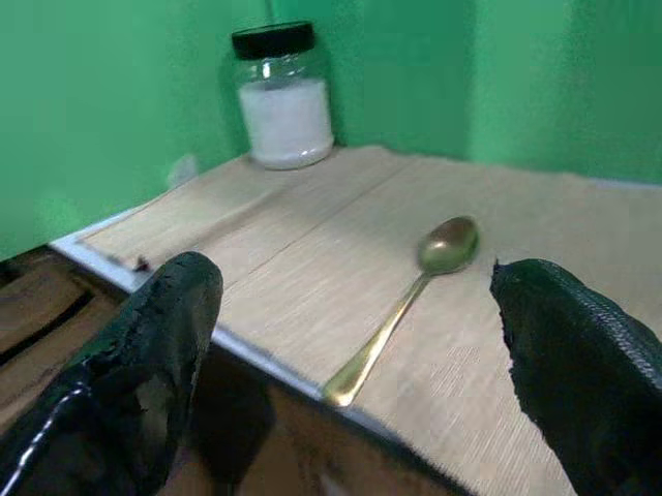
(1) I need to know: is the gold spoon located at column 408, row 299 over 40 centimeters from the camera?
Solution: No
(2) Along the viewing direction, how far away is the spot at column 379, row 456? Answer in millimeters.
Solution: 228 millimeters, roughly.
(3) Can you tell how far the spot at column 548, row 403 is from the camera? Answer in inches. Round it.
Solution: 3 inches.
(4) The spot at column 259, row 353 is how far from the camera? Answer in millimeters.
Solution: That's 268 millimeters.
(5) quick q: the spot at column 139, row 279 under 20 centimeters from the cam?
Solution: No
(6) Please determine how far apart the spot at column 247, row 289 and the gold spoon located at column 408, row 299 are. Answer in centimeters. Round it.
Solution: Around 12 centimeters, point to point.
